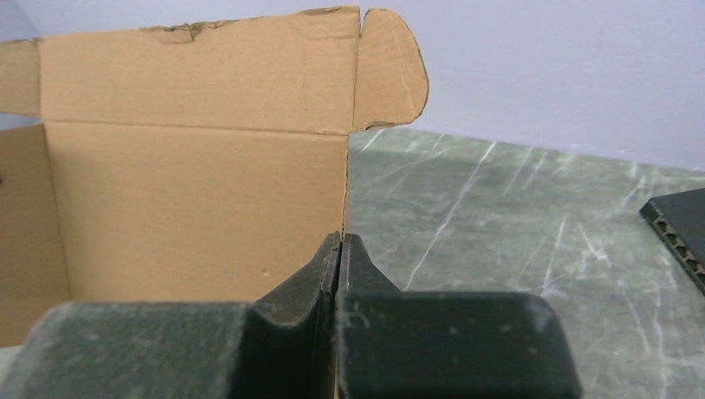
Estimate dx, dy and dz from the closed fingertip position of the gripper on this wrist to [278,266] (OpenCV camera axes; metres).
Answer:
(-0.042, 0.022, 0.064)

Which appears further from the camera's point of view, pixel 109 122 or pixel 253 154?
pixel 109 122

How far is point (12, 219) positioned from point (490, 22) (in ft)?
1.441

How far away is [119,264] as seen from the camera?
0.253m

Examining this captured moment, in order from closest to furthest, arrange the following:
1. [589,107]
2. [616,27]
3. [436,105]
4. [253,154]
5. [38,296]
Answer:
1. [253,154]
2. [38,296]
3. [616,27]
4. [589,107]
5. [436,105]

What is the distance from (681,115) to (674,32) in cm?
9.9

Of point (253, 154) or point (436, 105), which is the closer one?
point (253, 154)

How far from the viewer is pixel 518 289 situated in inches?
13.99

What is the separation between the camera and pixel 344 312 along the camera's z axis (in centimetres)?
3.4

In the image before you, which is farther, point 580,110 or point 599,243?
point 580,110

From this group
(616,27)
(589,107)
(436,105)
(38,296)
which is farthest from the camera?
(436,105)

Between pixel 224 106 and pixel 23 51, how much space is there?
17.0 centimetres

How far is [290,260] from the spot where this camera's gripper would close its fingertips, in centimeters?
7.1

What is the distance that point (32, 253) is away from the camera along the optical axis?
0.253 metres

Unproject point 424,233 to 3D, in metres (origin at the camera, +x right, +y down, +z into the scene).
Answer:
(0.073, 0.041, 0.406)

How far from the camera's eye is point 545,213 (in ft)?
1.323

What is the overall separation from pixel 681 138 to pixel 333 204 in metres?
0.430

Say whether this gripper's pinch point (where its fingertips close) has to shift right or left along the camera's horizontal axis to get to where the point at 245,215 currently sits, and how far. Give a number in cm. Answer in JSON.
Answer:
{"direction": "left", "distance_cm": 6.1}

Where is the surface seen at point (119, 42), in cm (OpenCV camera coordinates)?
(-14.8, -9.5, 22.0)

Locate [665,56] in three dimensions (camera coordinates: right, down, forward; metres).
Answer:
(0.292, -0.135, 0.340)

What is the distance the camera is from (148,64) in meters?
0.215

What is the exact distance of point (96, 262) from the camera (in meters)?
0.260

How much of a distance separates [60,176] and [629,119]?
54.3cm

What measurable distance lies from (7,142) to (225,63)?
0.566 ft

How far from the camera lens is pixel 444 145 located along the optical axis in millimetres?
483

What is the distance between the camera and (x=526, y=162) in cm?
44.9

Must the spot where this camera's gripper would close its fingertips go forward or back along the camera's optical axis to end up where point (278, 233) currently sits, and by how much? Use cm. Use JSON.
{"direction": "forward", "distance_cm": 5.8}
